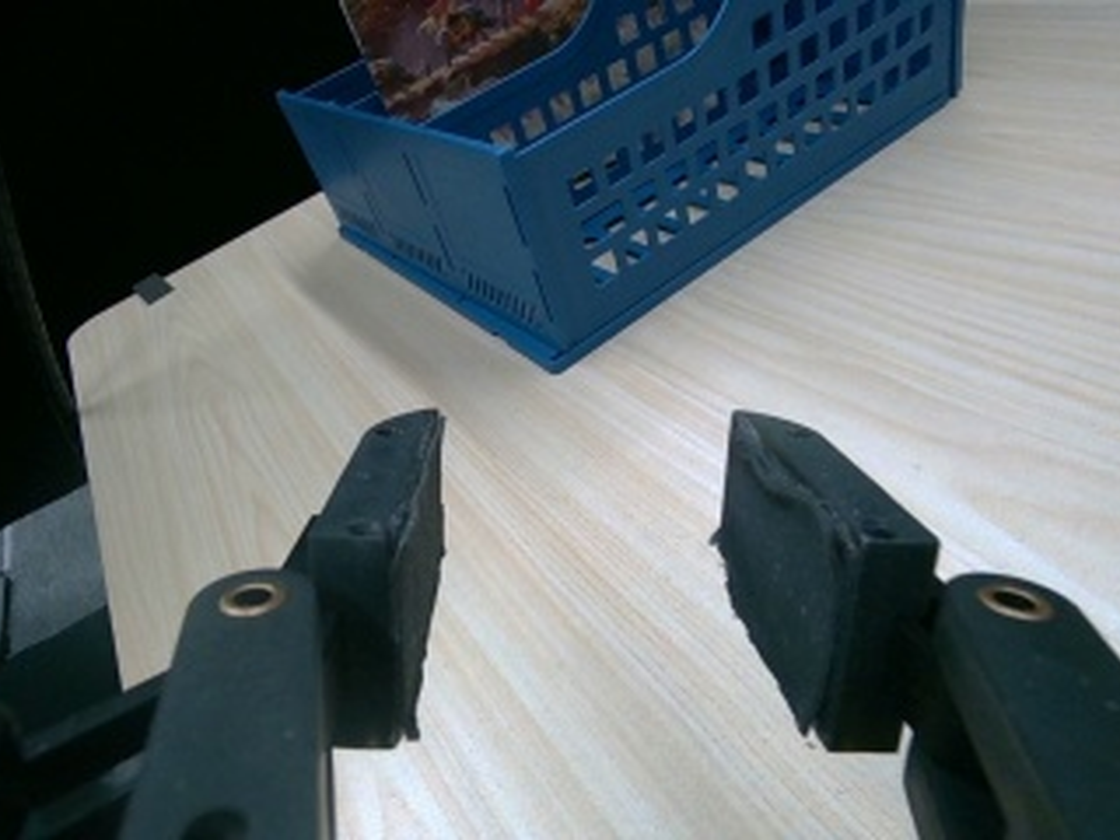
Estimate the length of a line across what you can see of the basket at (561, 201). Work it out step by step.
Actual size ≈ 33.1 cm
Edges: (358, 244), (956, 83)
Apparent size = √((956 - 358)² + (244 - 83)²) = 619 px
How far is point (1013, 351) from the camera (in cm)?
24.8
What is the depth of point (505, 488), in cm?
27.5
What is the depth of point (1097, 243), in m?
0.27
